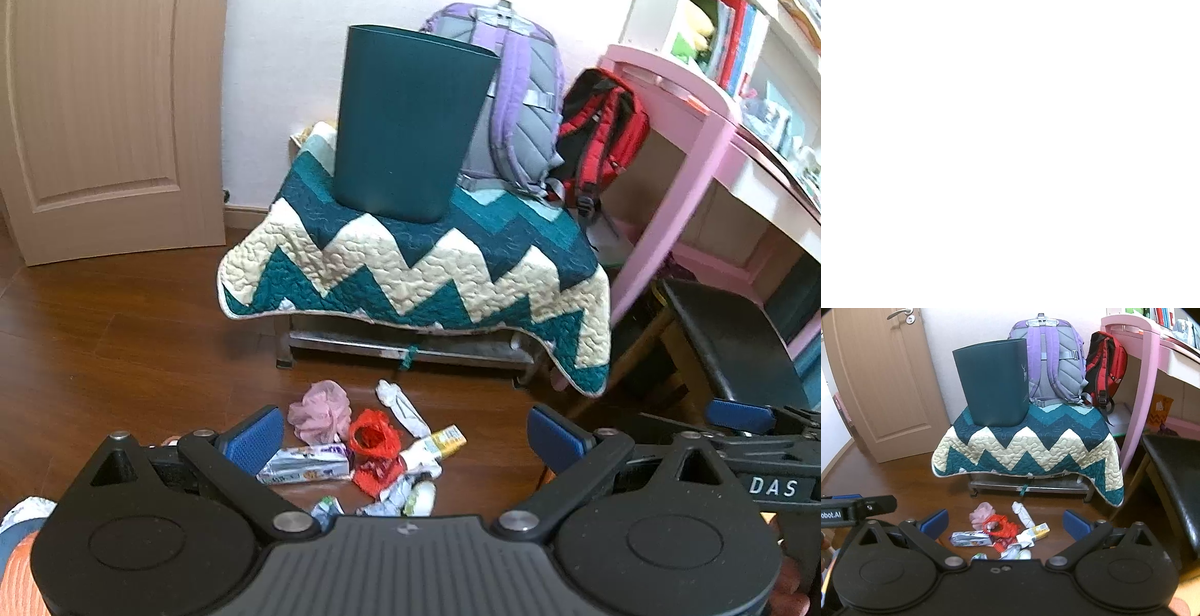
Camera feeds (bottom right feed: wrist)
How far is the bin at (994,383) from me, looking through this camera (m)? 0.48
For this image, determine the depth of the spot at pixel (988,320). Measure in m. 0.66
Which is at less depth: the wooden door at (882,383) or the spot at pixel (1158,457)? spot at pixel (1158,457)
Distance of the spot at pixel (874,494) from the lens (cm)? 101
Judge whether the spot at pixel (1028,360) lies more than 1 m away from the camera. no
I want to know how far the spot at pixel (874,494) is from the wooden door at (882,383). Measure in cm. 77
